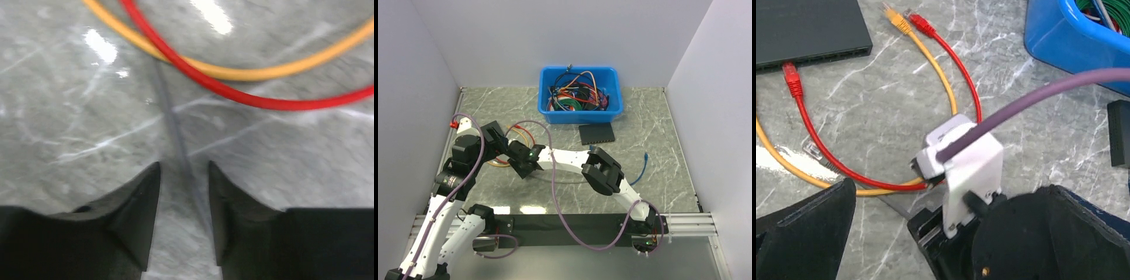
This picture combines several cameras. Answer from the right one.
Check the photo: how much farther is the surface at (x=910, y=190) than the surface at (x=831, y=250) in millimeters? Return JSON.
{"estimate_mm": 236}
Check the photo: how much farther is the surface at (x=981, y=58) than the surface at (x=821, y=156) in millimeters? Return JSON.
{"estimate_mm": 96}
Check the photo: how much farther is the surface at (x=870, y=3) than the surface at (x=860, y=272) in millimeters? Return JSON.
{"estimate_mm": 70}
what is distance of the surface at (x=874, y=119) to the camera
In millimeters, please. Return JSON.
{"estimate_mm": 380}
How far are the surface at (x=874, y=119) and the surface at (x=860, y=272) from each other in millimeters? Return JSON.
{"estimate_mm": 163}
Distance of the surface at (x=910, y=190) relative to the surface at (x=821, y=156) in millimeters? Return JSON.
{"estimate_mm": 98}
